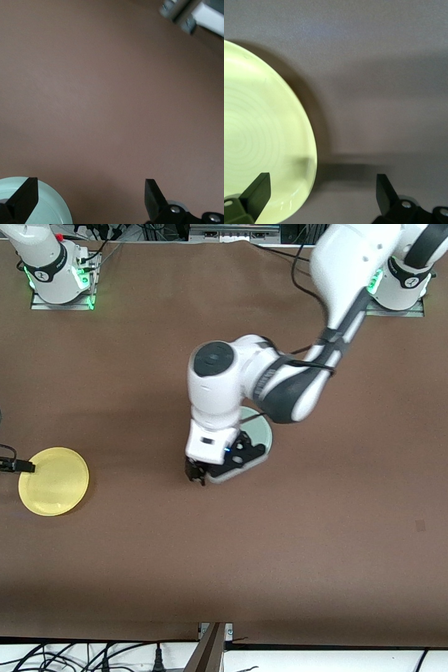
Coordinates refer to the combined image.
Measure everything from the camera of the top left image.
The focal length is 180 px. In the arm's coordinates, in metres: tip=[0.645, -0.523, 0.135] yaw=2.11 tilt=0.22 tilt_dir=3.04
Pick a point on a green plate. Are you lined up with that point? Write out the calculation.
Green plate: pixel (53, 210)
Spot straight below the gripper: (86, 158)
Offset right in the image: about -0.053 m
Offset up in the image: about -0.074 m
Image right, in the arm's axes = (cos(yaw), sin(yaw)) = (cos(2.11), sin(2.11)) = (-0.513, 0.858)
Image up, in the arm's axes = (-sin(yaw), cos(yaw)) = (-0.858, -0.513)
Move = offset right * image right + offset up * image up = -0.053 * (-0.513, 0.858) + (-0.074) * (-0.858, -0.513) = (0.091, -0.008) m
Goal = tip + move = (0.645, -0.523) + (0.091, -0.008) = (0.736, -0.531) m
Length of the move = sqrt(0.091^2 + (-0.008)^2) = 0.091 m
Lined up (within 0.02 m)? 0.091 >= 0.02, so no
